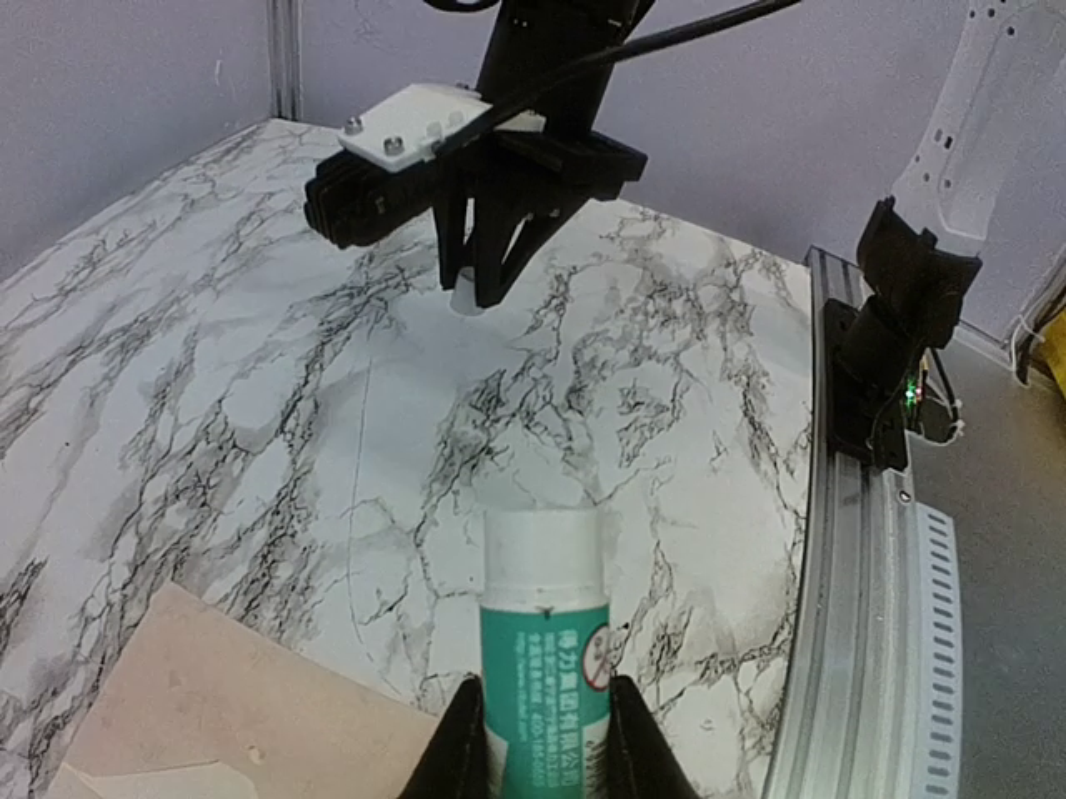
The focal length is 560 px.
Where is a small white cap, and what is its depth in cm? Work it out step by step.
Position in the image: (538, 550)
Endpoints: (485, 550), (600, 550)
Size in pixels = 600 - 485 = 115 px
Physical size ≈ 1.6 cm
Depth = focal length * physical size / size in pixels = 560 * 1.6 / 115 = 7.8 cm
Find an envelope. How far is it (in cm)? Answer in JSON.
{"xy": [205, 711], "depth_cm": 19.5}
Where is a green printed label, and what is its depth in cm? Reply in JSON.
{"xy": [545, 661], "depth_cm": 7.0}
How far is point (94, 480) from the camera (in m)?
0.26
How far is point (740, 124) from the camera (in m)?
0.52
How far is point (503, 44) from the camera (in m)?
0.20
